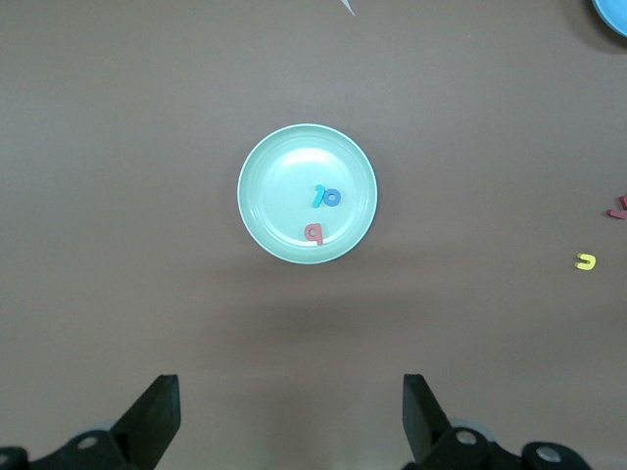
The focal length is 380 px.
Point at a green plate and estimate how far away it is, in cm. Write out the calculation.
Pixel: (308, 181)
Edges: (257, 144), (356, 243)
Apparent span = √((356 − 257)² + (243 − 144)²) = 140 px
Physical span ≈ 19.8 cm
Distance from the camera = focal length × physical span ÷ apparent span = 380 × 19.8 ÷ 140 = 53.7 cm
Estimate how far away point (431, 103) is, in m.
0.533
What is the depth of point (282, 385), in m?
0.617
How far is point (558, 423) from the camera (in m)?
0.616
